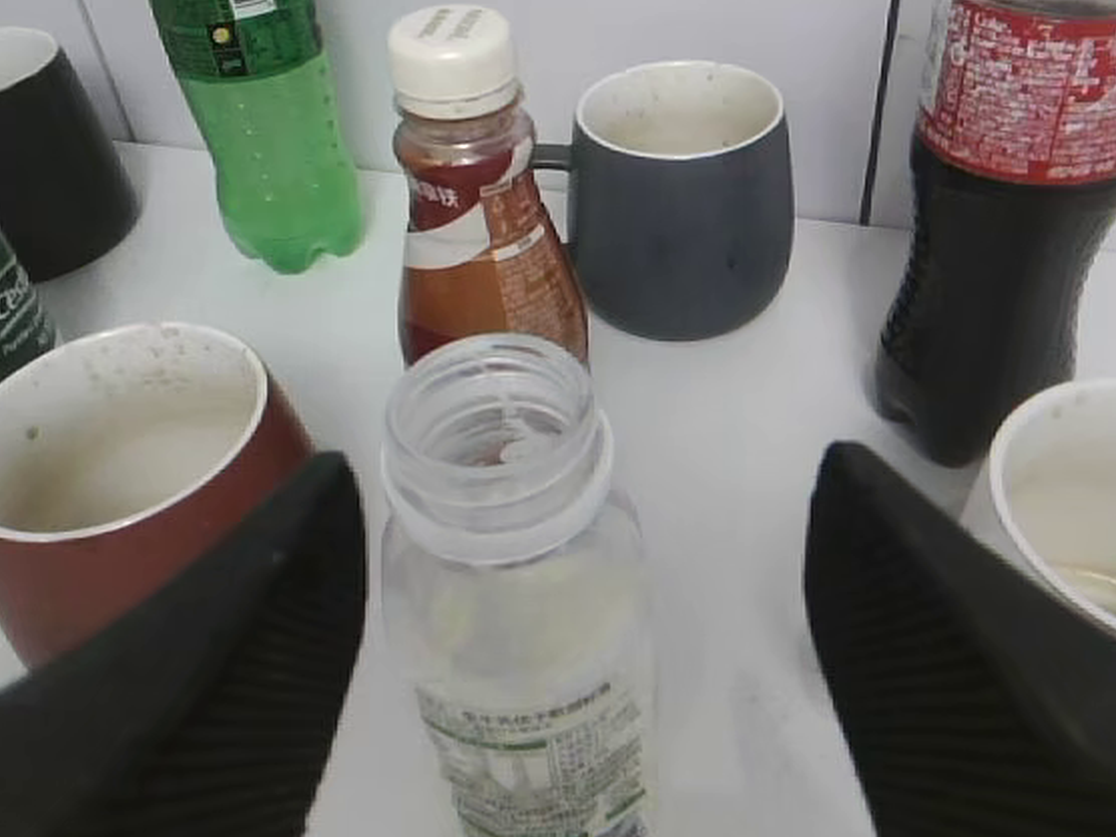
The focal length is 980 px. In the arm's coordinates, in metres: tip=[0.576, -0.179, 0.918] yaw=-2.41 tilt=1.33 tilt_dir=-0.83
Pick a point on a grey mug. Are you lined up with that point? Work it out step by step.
Grey mug: pixel (679, 195)
Spot straight below the gripper: below the picture
Error right in the picture ≈ 0.031 m
Error up in the picture ≈ 0.208 m
Picture right, in the arm's axes = (cos(yaw), sin(yaw)) = (cos(-2.41), sin(-2.41)) = (-0.744, -0.668)
Picture up, in the arm's axes = (-sin(yaw), cos(yaw)) = (0.668, -0.744)
Move = error right · picture right + error up · picture up = 0.031 · (-0.744, -0.668) + 0.208 · (0.668, -0.744) = (0.116, -0.175) m
New position = tip + move = (0.576, -0.179) + (0.116, -0.175) = (0.692, -0.354) m
Length of the move = √(0.116² + (-0.175)²) = 0.210 m
Lined up (within 0.02 m)? 0.210 ≥ 0.02, so no
